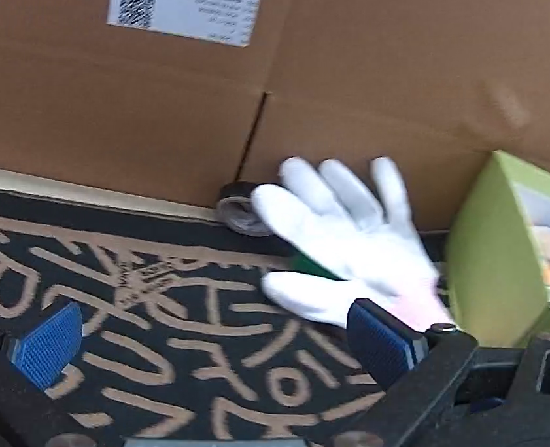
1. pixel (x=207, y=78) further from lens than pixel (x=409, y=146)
No.
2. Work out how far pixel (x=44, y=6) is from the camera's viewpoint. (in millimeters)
224
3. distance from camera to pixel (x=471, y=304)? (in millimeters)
300
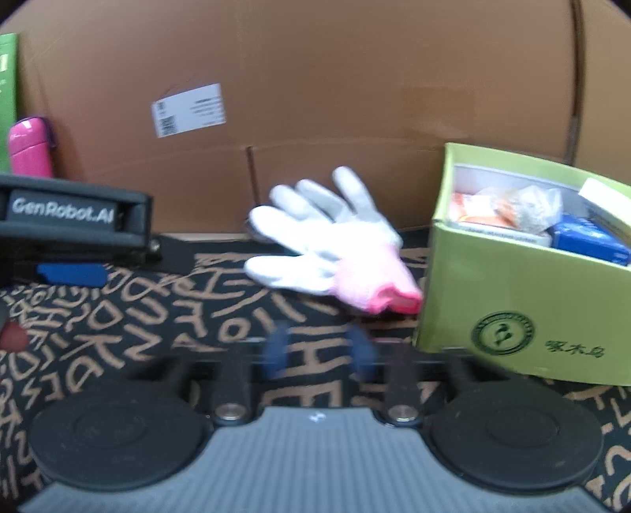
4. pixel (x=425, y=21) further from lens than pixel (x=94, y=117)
No.
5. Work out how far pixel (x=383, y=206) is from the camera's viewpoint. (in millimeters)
265
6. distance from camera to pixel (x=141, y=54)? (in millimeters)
183
